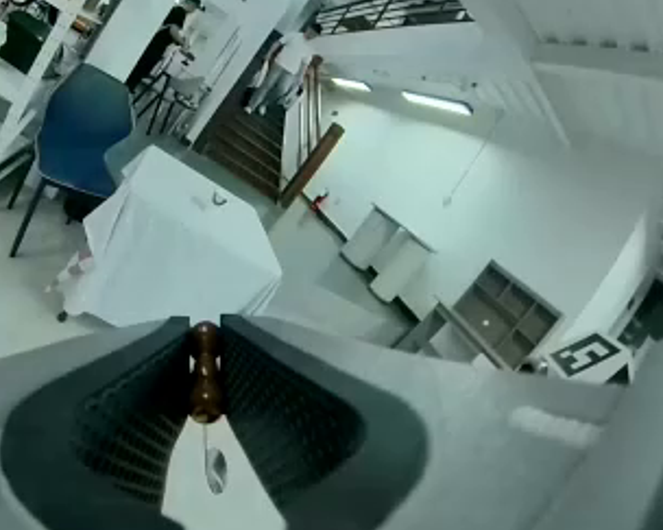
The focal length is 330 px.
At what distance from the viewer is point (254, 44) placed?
3.223 metres

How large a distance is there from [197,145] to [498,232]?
139.54 inches

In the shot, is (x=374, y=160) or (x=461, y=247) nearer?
(x=461, y=247)

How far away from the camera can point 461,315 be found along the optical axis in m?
3.709

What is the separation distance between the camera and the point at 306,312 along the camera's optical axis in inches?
114.23

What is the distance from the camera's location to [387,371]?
0.087 m

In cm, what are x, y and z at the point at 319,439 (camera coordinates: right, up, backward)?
(-0.1, -4.2, -8.2)

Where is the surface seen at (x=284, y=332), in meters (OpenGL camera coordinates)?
(-0.014, -0.021, -0.105)

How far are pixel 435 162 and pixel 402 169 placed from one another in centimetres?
51.1

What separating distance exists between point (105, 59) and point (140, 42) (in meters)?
0.218

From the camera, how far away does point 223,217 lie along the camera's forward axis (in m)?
1.296

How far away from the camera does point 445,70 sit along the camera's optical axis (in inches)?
149.19

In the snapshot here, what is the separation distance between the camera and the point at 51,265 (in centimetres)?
118.3

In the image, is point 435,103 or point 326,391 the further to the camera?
point 435,103

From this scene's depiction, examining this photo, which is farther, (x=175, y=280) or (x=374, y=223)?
(x=374, y=223)

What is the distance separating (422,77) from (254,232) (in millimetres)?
4309

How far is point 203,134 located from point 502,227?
138.93 inches

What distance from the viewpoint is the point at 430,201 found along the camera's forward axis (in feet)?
14.626

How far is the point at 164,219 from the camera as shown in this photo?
0.956m

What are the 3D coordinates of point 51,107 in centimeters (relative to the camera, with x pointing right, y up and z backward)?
(-120.6, 64.0, -97.0)

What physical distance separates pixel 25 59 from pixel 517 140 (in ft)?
15.491

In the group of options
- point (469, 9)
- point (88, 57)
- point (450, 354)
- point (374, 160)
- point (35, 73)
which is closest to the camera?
point (35, 73)

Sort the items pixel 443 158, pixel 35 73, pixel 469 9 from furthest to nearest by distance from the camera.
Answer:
pixel 443 158
pixel 469 9
pixel 35 73
